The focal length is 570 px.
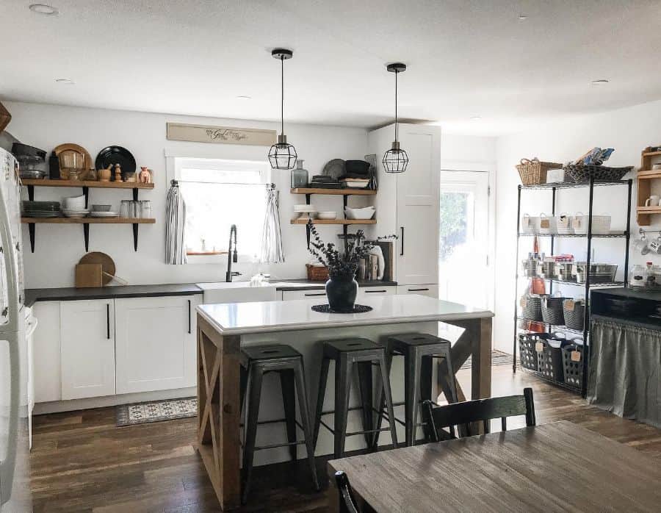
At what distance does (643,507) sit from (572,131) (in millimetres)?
4681

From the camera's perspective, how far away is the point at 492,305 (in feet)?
21.5

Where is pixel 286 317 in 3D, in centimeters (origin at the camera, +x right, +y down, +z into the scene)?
(-24, 34, 319)

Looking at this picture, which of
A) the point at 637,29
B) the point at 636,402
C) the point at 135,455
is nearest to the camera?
the point at 637,29

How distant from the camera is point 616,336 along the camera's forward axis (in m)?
4.37

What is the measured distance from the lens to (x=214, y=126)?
529 centimetres

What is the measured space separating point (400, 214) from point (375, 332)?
2.11 m

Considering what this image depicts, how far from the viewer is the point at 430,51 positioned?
10.9 feet

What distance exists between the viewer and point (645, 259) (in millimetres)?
4688

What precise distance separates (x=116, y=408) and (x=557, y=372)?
368 cm

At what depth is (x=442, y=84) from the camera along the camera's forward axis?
13.4ft

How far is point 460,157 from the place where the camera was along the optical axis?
6316 millimetres

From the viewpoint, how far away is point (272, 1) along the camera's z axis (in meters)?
2.60

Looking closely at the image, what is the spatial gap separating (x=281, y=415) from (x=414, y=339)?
899mm

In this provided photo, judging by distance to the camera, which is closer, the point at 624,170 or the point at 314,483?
the point at 314,483

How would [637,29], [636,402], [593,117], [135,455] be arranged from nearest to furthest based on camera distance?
[637,29], [135,455], [636,402], [593,117]

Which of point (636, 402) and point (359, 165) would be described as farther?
point (359, 165)

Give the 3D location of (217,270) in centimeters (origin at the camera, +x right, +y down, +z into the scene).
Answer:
(-105, 13, 536)

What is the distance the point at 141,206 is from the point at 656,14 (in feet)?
12.9

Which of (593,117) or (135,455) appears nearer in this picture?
(135,455)

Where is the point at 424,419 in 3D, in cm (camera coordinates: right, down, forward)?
(32, 55, 193)

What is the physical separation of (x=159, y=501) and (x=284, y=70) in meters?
2.64

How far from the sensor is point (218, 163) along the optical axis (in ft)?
17.7
